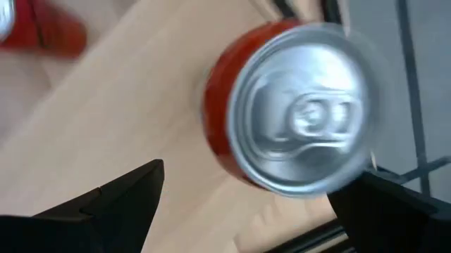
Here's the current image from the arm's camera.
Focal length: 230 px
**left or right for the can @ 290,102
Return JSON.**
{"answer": "right"}

